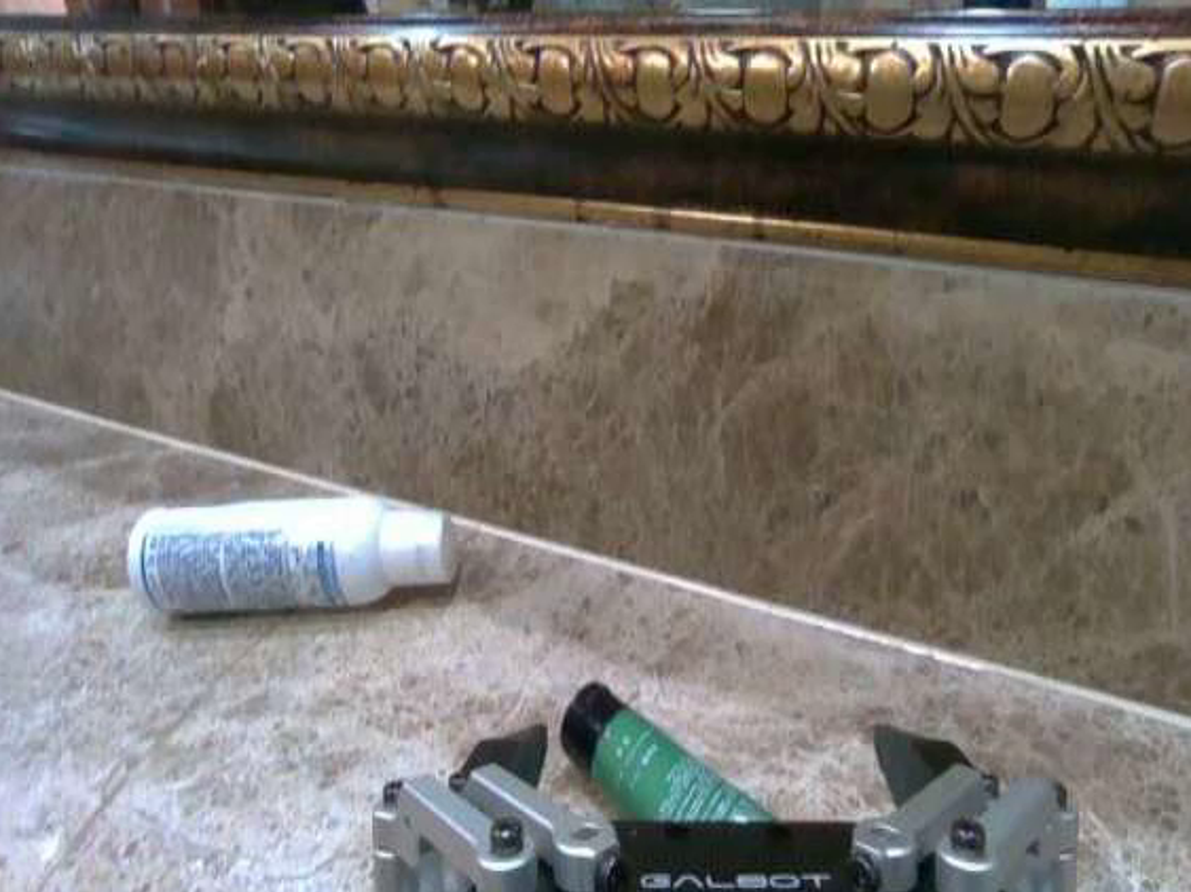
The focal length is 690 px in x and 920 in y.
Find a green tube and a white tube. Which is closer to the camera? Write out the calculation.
Green tube: at (665, 774), depth ~ 22.6 cm
White tube: at (280, 556), depth ~ 30.2 cm
Compare the depths: 22.6 < 30.2
Closer: green tube
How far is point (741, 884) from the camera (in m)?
0.123
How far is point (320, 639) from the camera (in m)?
0.310
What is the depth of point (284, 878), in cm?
23.1
